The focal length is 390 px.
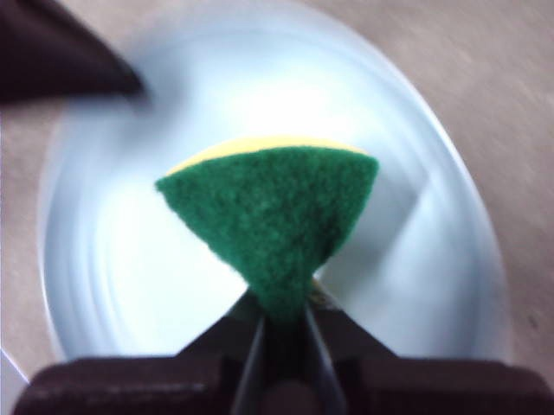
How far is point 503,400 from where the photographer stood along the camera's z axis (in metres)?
0.06

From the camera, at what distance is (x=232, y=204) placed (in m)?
0.11

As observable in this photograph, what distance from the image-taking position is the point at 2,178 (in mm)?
350

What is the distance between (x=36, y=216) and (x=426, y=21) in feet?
1.21

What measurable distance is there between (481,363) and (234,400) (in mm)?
43

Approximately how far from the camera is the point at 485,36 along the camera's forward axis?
32.5 centimetres

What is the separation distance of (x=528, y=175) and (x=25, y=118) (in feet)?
1.42

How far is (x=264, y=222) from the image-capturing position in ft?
0.36

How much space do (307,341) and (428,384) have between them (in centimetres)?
4.5

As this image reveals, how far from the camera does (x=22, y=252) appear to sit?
0.32m

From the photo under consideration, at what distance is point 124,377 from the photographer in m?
0.07

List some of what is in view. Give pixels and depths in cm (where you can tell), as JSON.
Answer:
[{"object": "cloth", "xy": [273, 217], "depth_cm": 10.9}, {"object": "plate", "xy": [112, 258]}]

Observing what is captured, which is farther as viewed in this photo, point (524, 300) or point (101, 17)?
point (101, 17)

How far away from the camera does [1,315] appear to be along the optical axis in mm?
306

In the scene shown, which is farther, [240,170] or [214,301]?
[214,301]

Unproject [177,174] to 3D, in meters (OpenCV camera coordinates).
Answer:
(-0.032, -0.010, 0.117)

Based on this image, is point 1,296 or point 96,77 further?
point 1,296

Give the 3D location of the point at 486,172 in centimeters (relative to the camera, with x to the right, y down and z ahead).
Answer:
(14.8, -2.5, 28.8)
